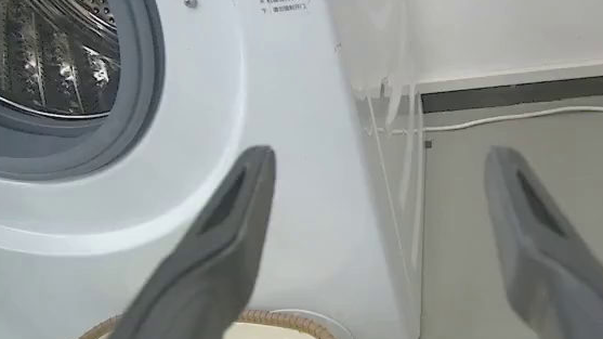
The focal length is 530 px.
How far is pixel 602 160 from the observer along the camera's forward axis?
77.2 centimetres

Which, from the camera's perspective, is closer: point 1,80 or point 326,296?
point 326,296

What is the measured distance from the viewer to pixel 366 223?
0.443 m

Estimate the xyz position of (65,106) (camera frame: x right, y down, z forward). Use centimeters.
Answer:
(-25.8, -7.1, 61.3)

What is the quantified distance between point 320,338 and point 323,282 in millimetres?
50

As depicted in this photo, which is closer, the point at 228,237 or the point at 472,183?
the point at 228,237

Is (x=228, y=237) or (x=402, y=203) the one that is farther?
(x=402, y=203)

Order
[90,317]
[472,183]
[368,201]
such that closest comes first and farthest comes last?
[368,201], [90,317], [472,183]

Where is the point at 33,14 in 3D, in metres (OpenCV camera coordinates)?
(-0.309, -0.180, 0.638)

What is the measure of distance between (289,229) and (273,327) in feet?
0.393

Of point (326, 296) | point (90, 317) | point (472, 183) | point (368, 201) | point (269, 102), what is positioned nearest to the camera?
point (269, 102)

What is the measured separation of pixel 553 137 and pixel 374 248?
0.542m

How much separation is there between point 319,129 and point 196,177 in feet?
0.452

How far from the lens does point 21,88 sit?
0.635 metres

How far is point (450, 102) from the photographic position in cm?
94.8

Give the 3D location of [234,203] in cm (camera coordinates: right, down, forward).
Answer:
(-1.2, 0.6, 9.9)

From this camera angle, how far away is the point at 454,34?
86.3cm

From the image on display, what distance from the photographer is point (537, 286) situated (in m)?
0.083

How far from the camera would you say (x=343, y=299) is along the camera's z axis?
51.4 cm

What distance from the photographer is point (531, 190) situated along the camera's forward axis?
0.311 ft

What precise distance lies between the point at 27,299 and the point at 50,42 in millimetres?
295

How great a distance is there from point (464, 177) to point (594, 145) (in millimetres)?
215

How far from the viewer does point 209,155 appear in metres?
0.455
